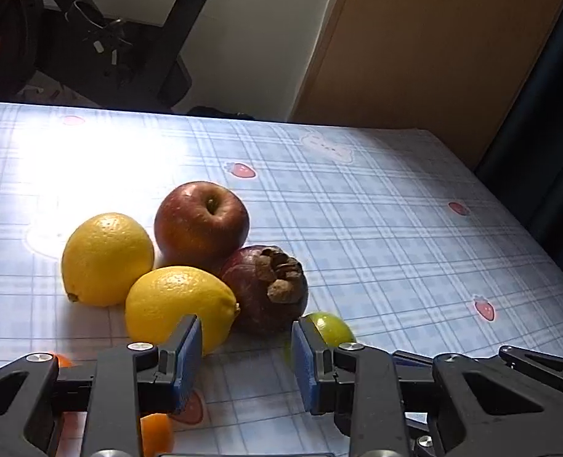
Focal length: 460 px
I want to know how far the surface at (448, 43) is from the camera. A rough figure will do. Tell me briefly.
Close to 60 cm.
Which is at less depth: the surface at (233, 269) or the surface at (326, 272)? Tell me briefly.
The nearer one is the surface at (233, 269).
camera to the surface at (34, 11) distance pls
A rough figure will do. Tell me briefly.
Maybe 89 cm.
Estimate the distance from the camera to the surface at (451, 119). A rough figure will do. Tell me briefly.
About 68 cm.
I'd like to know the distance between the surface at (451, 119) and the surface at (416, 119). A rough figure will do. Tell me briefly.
It comes to 6 cm.
